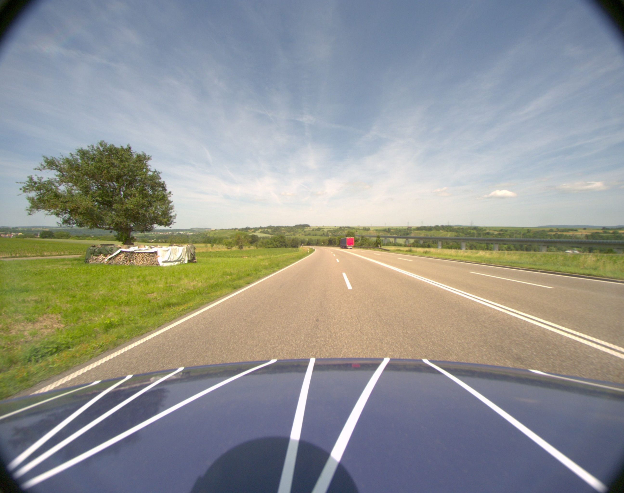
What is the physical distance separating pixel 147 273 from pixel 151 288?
18.4 ft

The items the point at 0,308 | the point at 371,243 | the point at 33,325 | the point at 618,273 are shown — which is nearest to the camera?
the point at 33,325

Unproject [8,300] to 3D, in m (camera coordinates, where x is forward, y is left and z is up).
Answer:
(7.17, 9.97, -1.68)

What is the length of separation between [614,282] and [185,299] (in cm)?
1540

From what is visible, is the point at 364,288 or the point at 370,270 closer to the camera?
the point at 364,288

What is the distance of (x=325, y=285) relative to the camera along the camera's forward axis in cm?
895

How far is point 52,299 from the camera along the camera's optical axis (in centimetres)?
740

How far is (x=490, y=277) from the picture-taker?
33.4ft

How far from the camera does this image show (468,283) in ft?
28.8

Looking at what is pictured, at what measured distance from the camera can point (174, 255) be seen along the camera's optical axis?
59.9 ft

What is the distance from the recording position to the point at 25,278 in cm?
1159

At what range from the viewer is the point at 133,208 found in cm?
2013

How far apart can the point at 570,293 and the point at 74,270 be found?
26043 millimetres

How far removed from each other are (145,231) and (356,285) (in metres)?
25.3

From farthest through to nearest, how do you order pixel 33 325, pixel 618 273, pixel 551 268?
pixel 551 268 > pixel 618 273 > pixel 33 325

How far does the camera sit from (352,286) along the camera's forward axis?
8.58 m

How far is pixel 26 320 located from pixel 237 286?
18.0 ft

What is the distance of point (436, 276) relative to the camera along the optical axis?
35.0 feet

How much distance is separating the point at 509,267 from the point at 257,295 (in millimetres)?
14570

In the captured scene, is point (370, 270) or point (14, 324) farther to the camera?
point (370, 270)

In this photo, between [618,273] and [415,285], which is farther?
[618,273]

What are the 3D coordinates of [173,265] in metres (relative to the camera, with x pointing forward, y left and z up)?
(17.98, 11.49, -1.36)

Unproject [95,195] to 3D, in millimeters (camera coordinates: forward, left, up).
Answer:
(19672, 19574, 4830)
